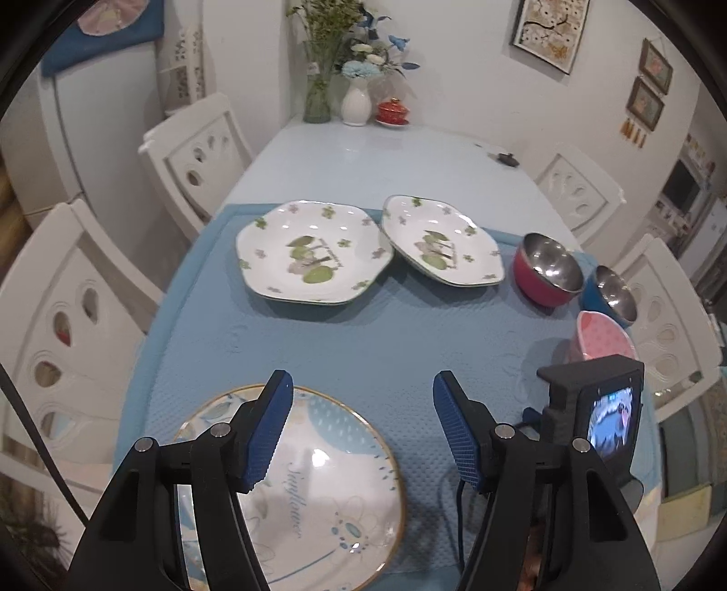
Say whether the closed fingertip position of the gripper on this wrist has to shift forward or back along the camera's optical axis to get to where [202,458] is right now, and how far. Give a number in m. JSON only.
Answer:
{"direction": "back", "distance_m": 0.070}

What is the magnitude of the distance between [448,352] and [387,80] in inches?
33.66

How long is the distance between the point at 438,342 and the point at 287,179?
15.82 inches

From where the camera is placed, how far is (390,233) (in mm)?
332

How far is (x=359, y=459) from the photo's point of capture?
0.193m

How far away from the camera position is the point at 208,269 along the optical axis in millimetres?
312

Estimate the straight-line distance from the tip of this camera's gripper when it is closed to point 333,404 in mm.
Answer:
93

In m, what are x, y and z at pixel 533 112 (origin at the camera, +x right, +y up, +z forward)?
(0.610, 0.679, 0.670)

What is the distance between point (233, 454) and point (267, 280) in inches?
9.61

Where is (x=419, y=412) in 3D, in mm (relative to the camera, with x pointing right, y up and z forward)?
(54, -99, 239)

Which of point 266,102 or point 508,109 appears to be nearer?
point 266,102

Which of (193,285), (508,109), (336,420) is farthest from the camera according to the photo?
(508,109)

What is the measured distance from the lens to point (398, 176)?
1.716 feet

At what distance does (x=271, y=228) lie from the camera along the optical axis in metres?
0.340

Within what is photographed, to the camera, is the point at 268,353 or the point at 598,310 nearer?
the point at 268,353

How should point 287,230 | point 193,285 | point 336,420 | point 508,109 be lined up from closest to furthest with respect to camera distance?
point 336,420 → point 193,285 → point 287,230 → point 508,109

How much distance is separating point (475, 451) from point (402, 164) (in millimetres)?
614

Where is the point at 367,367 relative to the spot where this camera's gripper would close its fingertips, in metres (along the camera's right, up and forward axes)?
(0.006, -0.026, 0.131)

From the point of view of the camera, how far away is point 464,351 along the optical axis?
0.284m

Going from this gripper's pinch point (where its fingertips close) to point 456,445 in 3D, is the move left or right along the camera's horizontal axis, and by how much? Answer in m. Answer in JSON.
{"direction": "right", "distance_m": 0.033}

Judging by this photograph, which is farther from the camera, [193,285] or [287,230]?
[287,230]

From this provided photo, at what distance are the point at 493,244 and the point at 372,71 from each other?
604 millimetres

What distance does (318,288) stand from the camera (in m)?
0.303

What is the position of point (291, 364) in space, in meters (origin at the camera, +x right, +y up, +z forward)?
(-0.066, -0.057, 0.253)

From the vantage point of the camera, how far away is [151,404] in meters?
0.203

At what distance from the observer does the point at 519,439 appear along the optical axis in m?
0.064

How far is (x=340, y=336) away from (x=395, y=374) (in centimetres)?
6.7
